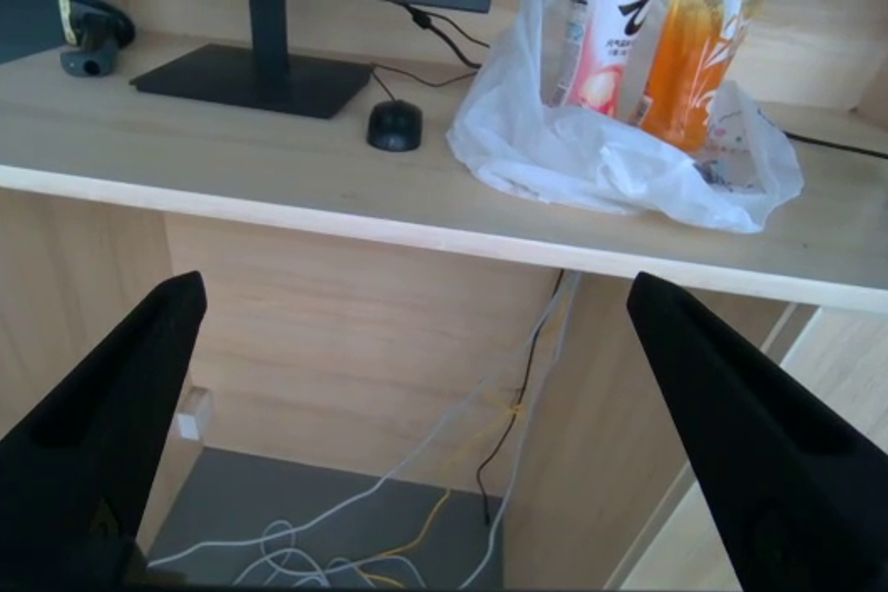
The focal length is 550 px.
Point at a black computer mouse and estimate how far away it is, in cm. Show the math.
Pixel: (393, 132)
Endpoints: (368, 126), (422, 126)
Size in pixels = 422 − 368 = 54 px
True size ≈ 5.1 cm
Depth = focal length × true size ÷ size in pixels = 550 × 5.1 ÷ 54 = 51.9 cm
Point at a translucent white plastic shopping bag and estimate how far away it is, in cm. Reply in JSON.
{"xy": [557, 156], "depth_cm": 42.7}
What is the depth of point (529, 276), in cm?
96.5
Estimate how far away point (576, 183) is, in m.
0.422
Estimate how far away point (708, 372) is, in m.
0.102
